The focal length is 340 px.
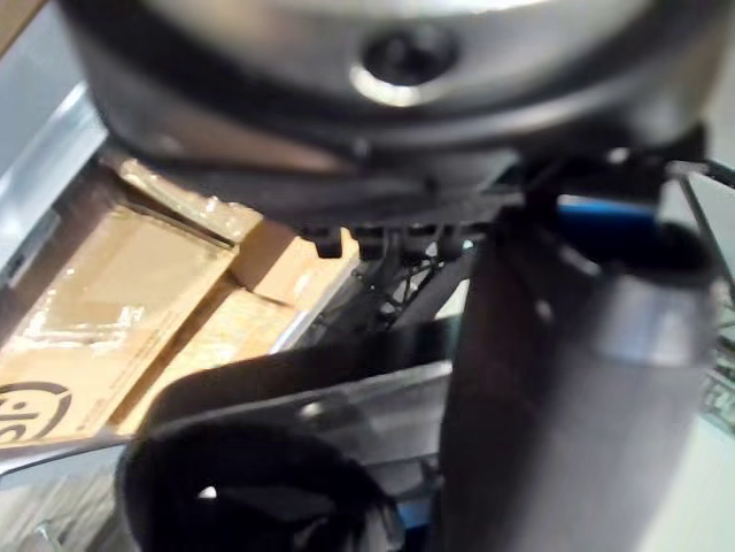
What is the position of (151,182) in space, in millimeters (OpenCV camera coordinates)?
(-177, -85, 262)

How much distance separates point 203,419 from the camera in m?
0.117

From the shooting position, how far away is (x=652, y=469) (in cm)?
4.6

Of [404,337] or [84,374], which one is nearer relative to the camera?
[404,337]

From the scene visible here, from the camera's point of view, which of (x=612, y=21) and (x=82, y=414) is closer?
(x=612, y=21)

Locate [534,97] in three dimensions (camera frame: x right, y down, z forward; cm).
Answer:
(1.9, -2.5, 4.4)

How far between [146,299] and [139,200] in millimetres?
102

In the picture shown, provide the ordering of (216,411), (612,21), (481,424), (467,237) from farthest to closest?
1. (216,411)
2. (467,237)
3. (481,424)
4. (612,21)

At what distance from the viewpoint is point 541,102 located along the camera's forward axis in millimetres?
44

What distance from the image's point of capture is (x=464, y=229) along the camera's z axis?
8.6cm

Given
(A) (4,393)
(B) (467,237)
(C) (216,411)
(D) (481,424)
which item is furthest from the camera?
(A) (4,393)

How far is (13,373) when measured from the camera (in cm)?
27.1

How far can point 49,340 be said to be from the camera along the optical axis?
0.915ft

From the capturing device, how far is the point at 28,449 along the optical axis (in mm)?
322

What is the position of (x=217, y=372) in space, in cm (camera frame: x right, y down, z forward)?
(-6.3, 3.0, 13.1)

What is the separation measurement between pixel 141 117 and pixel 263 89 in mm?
18

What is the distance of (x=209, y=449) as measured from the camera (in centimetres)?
12.3

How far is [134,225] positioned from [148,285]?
6.6cm

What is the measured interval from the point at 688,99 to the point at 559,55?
20 mm

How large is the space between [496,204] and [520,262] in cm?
1.3

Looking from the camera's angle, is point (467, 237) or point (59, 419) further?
point (59, 419)

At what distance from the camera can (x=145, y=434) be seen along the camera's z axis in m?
0.116

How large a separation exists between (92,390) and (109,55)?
404mm
